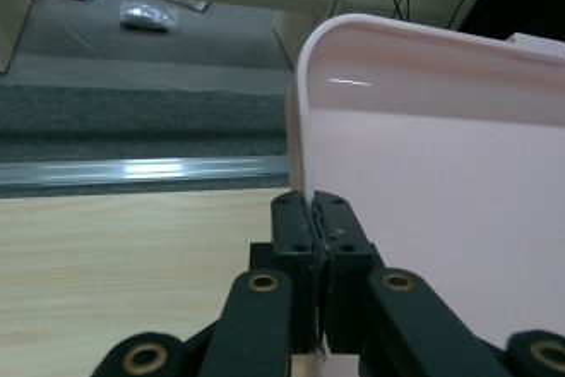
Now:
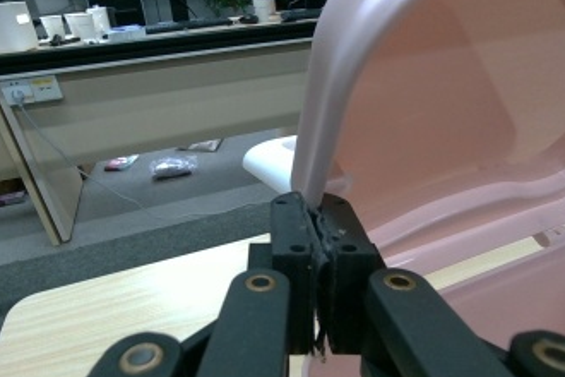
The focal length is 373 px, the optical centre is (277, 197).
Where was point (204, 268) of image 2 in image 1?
[158, 223]
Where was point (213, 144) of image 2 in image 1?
[199, 4]
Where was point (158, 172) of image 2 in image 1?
[128, 18]
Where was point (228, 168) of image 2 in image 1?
[212, 39]
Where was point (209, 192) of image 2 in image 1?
[184, 62]
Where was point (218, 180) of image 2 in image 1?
[197, 50]
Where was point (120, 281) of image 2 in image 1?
[33, 216]
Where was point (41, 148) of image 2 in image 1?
out of view
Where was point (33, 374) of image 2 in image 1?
out of view
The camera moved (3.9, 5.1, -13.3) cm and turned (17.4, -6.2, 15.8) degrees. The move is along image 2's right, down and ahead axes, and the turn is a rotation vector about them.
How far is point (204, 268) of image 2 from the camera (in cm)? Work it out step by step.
Match in image 1: (158, 223)
Lens distortion: small
Without the rotation = (158, 223) rotated by (-17.4, 6.2, -15.8) degrees = (221, 368)
Disparity in y = 368 - 268 = 100 px
Pixels from centre = 368 - 197 = 171 px
Depth = (focal length * move down - pixels from centre * move ahead) / disparity = (373 * 5.1 - 171 * (-13.3)) / 100 = (1902.3 - (-2274.3)) / 100 = 4176.6 / 100 = 41.8 cm
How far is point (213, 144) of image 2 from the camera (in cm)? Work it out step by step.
Match in image 1: (199, 4)
Lens distortion: small
Without the rotation = (199, 4) rotated by (-17.4, 6.2, -15.8) degrees = (216, 152)
Disparity in y = 152 - 144 = 8 px, too small to triangulate
Depth ≈ 232.3 cm
